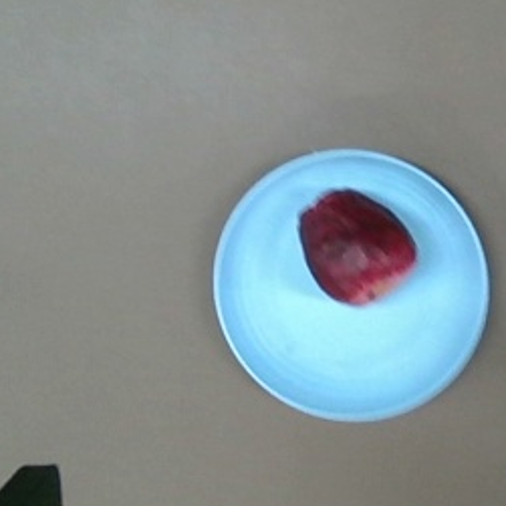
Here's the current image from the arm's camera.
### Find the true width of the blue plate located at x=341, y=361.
201 mm.

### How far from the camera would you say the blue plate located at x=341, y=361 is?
595 mm.

